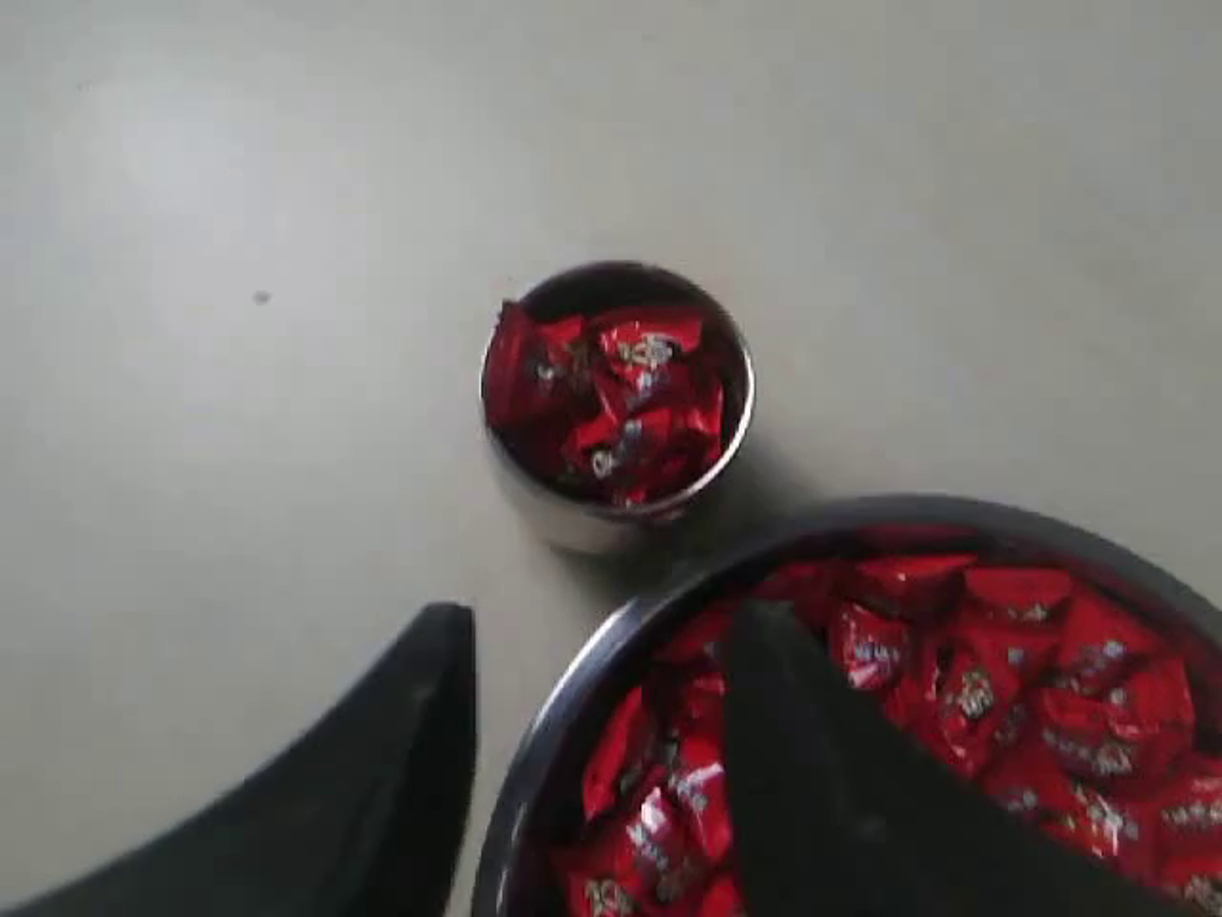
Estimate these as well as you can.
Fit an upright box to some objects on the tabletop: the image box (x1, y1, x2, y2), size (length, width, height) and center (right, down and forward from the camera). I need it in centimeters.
- metal cup: [481, 262, 756, 554]; [6.7, 6.5, 7.8]; [0.2, -0.7, 26.1] cm

